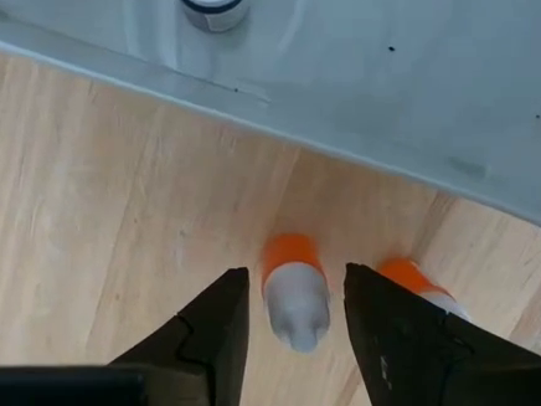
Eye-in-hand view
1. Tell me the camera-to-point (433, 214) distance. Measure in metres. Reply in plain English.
Around 0.130 m.
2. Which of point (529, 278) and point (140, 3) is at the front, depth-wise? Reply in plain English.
The closer one is point (140, 3).
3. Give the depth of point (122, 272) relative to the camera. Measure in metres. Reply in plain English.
Point (122, 272) sits about 0.133 m away.
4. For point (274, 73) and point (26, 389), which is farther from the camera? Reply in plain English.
Point (274, 73) sits farther back.
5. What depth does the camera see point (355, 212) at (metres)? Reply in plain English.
Roughly 0.130 m.
